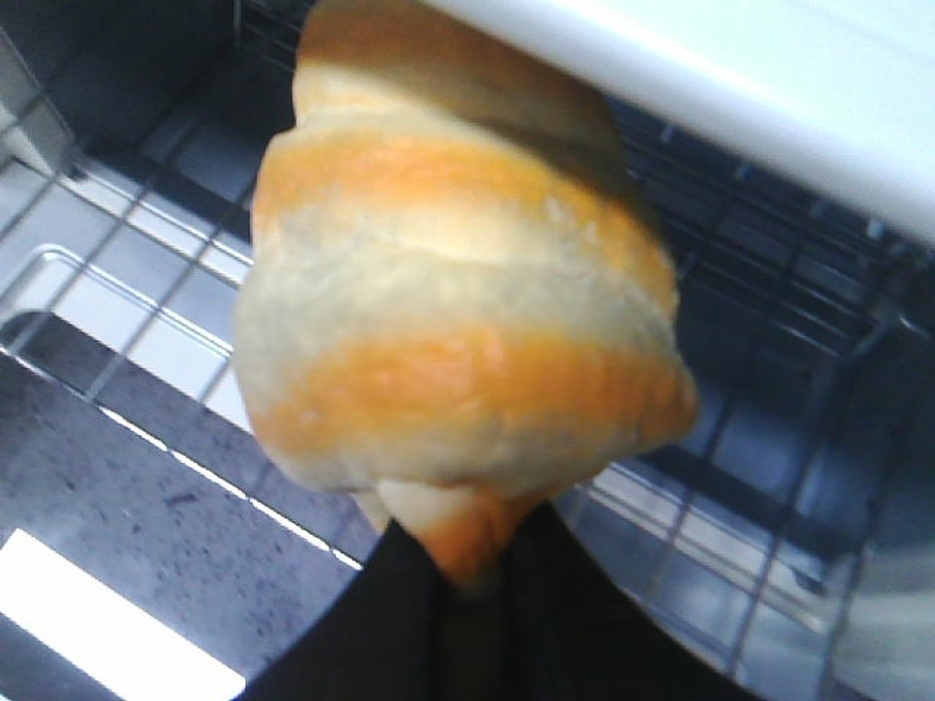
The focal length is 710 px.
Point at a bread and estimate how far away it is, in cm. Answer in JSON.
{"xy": [456, 343], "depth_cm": 9.5}
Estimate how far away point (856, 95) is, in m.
0.07
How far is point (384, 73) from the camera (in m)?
0.11
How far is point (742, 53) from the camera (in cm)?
7.2
